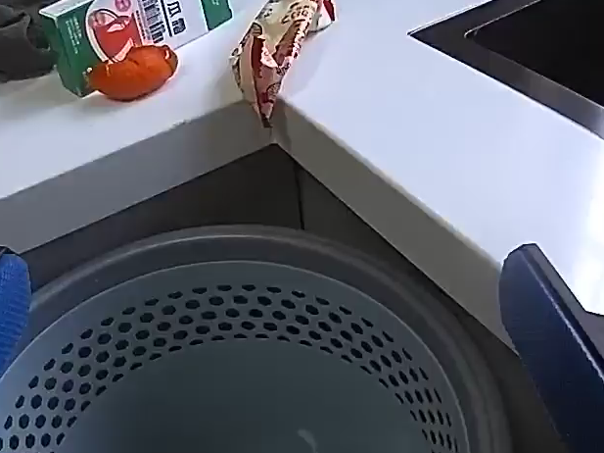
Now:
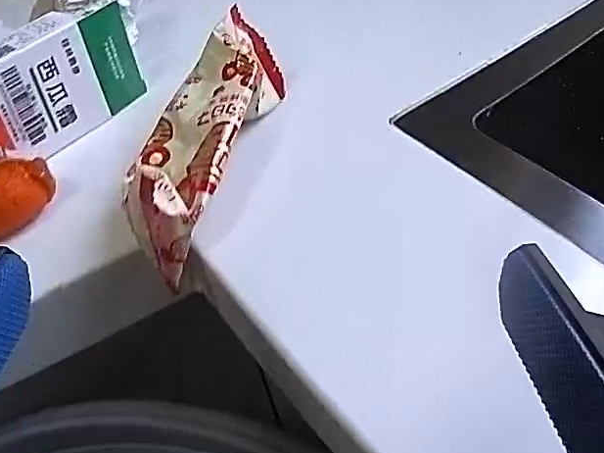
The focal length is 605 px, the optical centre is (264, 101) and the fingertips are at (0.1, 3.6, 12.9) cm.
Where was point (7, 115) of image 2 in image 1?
[139, 18]
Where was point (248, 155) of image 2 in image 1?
[311, 51]
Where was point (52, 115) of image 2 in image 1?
[169, 23]
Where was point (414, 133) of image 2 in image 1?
[429, 42]
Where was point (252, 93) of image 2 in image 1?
[316, 9]
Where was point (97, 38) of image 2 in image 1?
out of view
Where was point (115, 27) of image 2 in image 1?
out of view
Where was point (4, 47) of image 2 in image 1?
out of view
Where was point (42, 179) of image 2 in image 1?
[168, 59]
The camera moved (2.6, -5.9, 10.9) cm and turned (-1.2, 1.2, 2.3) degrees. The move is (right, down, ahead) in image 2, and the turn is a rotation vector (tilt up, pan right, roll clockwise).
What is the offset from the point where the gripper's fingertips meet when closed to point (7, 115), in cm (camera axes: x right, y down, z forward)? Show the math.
Same point in image 1: (139, 18)
Lens distortion: too large to triangulate
Estimated depth ≈ 24.0 cm
Right of the camera ≈ -10.9 cm
Down from the camera ≈ 0.6 cm
From the fingertips = (right, down, depth) − fingertips = (-10.9, 0.6, 24.0) − (0.1, 3.6, 12.9) = (-11.0, -3.0, 11.1) cm
Between the fingers? no
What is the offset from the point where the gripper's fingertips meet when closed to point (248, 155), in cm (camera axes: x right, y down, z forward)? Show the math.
Same point in image 1: (311, 51)
Lens distortion: small
Without the rotation = (311, 51) rotated by (1.2, -1.2, -2.3) degrees = (296, 37)
Disparity in y = 37 − 155 = -118 px
Pixels from centre = 37 − 101 = -64 px
Depth = (focal length × move down − pixels from centre × move ahead) / disparity = (605 × (-5.9) − (-64) × 10.9) / (-118) = (-3569.5 − (-697.6)) / (-118) = -2871.9 / (-118) = 24.3 cm
Right of the camera = (x − centre x) × depth / focal length = (248 − 264) × 24.3 / 605 = -0.6 cm
Down from the camera = (y − centre y) × depth / focal length = (155 − 101) × 24.3 / 605 = 2.2 cm
From the fingertips = (right, down, depth) − fingertips = (-0.6, 2.2, 24.3) − (0.1, 3.6, 12.9) = (-0.7, -1.4, 11.4) cm
Between the fingers? no
